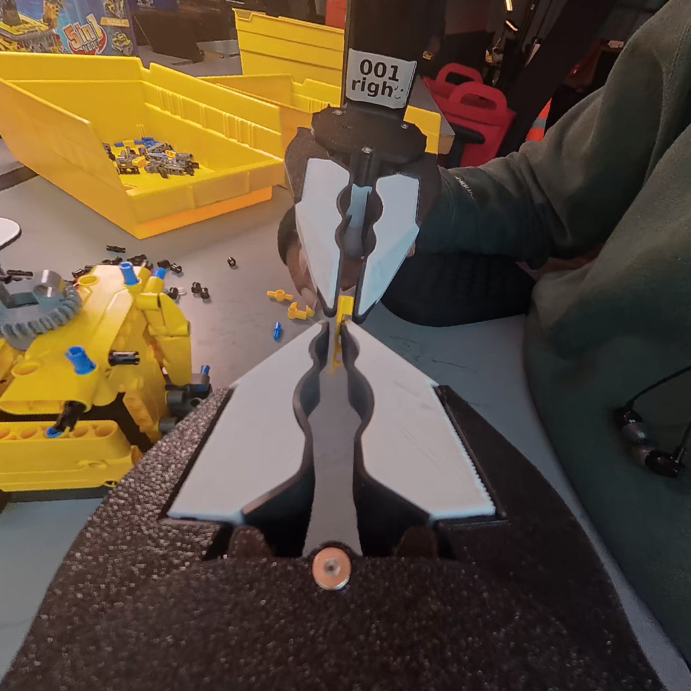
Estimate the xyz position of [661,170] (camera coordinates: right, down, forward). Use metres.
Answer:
(0.203, -0.111, 0.220)

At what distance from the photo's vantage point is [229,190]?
37.2cm

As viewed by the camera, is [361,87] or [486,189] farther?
[486,189]

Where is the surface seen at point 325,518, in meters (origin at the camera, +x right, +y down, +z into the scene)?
(-0.011, 0.094, 0.173)

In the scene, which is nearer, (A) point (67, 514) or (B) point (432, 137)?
(A) point (67, 514)

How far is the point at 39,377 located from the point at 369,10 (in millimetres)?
221

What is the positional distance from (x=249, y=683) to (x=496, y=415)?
0.781 feet

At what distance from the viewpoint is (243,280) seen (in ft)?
1.04

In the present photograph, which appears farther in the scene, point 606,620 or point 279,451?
point 279,451

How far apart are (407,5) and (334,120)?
0.06 m

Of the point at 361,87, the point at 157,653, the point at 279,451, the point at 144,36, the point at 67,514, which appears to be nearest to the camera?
the point at 157,653

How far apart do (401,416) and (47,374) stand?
10.9cm

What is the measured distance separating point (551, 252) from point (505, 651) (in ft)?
1.39

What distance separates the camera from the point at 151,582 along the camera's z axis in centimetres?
5.2

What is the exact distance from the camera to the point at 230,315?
0.916 ft

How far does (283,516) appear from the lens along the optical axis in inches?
2.67

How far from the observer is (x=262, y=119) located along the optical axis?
0.41 metres

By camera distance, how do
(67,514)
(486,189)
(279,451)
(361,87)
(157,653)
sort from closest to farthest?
(157,653), (279,451), (67,514), (361,87), (486,189)

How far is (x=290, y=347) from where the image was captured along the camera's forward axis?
0.12 meters

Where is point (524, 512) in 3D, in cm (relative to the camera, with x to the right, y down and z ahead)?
(3.5, 3.3, 6.3)

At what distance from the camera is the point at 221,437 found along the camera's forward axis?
7.9 cm

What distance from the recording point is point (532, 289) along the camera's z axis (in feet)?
1.12

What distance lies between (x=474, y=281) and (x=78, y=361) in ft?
1.07
